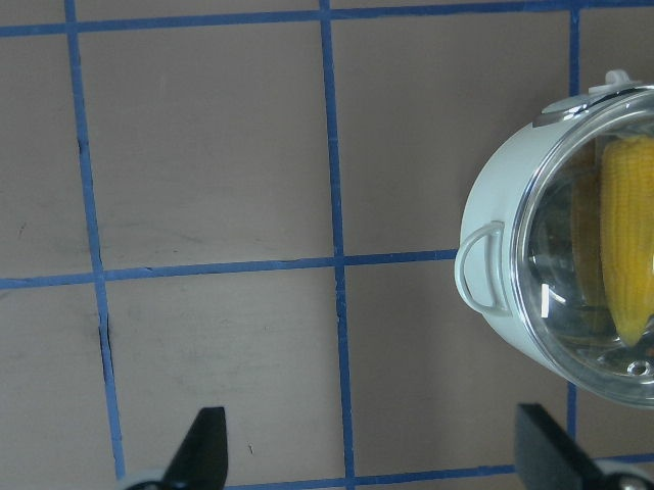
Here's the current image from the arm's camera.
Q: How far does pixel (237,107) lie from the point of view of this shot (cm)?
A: Its depth is about 45.5cm.
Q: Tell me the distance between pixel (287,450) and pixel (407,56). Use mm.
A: Close to 417mm.
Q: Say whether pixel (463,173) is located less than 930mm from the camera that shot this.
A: yes
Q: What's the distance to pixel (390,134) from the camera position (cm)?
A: Roughly 46.3cm from the viewpoint.
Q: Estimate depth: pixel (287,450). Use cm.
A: Estimated at 49.5cm.
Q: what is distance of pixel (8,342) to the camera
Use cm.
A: That's 47.2cm.
